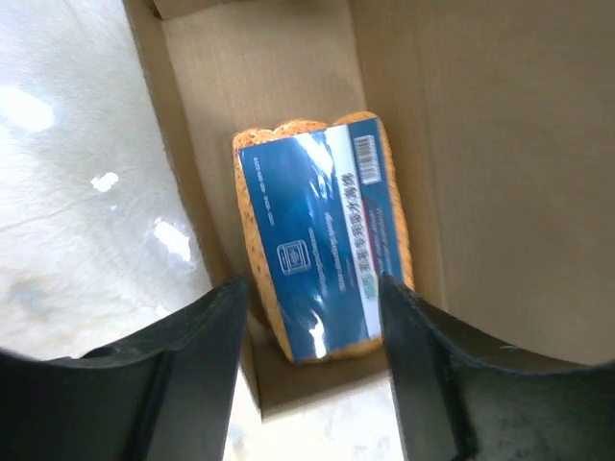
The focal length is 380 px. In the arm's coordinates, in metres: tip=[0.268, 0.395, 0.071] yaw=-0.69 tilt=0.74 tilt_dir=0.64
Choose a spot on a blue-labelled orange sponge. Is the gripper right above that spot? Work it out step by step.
Blue-labelled orange sponge: at (321, 241)
Spot straight below the gripper: (302, 269)
Error right in the picture ~ 0.008 m
Error up in the picture ~ 0.013 m
Picture right, in the arm's axes = (cos(yaw), sin(yaw)) = (cos(-0.69), sin(-0.69)) = (0.771, -0.637)
Picture up, in the arm's axes = (-sin(yaw), cos(yaw)) = (0.637, 0.771)
Move = error right * picture right + error up * picture up = 0.008 * (0.771, -0.637) + 0.013 * (0.637, 0.771) = (0.014, 0.005) m
Goal = tip + move = (0.268, 0.395) + (0.014, 0.005) = (0.282, 0.400) m
Length of the move = sqrt(0.014**2 + 0.005**2) = 0.015 m
Lined up (within 0.02 m)? 0.015 < 0.02, so yes
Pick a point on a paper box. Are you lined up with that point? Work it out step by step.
Paper box: at (479, 145)
Spot straight below the gripper: (302, 269)
Error right in the picture ~ 0.051 m
Error up in the picture ~ 0.051 m
Picture right, in the arm's axes = (cos(yaw), sin(yaw)) = (cos(-0.69), sin(-0.69)) = (0.771, -0.637)
Picture up, in the arm's axes = (-sin(yaw), cos(yaw)) = (0.637, 0.771)
Move = error right * picture right + error up * picture up = 0.051 * (0.771, -0.637) + 0.051 * (0.637, 0.771) = (0.072, 0.007) m
Goal = tip + move = (0.268, 0.395) + (0.072, 0.007) = (0.340, 0.402) m
Length of the move = sqrt(0.072**2 + 0.007**2) = 0.072 m
Lined up (within 0.02 m)? 0.072 >= 0.02, so no
